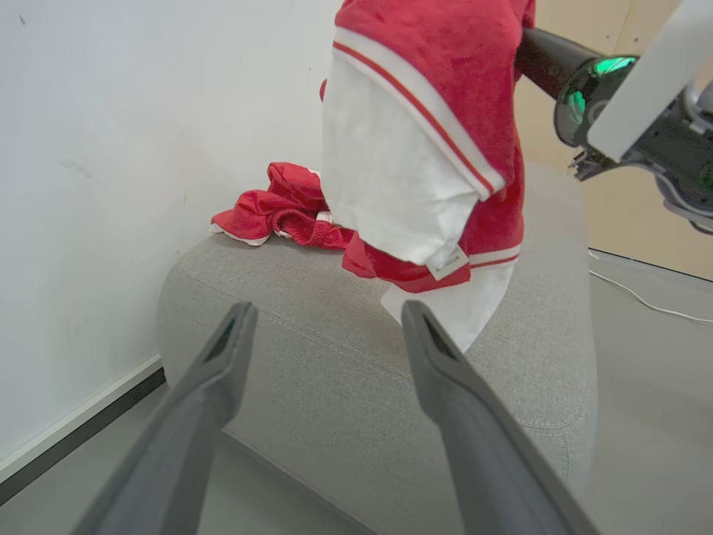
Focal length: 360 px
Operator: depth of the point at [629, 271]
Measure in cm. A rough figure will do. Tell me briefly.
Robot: Somewhere near 145 cm.
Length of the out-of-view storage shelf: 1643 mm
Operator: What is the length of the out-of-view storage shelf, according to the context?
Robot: The out-of-view storage shelf is 1643 mm long.
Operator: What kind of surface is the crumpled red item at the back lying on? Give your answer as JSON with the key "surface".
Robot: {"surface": "grey upholstered seat"}
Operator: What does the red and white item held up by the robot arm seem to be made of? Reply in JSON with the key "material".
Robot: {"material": "fabric"}
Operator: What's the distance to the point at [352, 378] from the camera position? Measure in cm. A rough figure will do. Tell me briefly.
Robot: Around 38 cm.
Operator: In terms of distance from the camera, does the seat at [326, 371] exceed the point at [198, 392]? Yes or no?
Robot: yes
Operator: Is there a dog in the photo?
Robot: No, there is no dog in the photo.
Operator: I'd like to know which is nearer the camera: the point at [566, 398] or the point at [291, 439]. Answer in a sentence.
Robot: It looks like the point at [566, 398] is nearer.
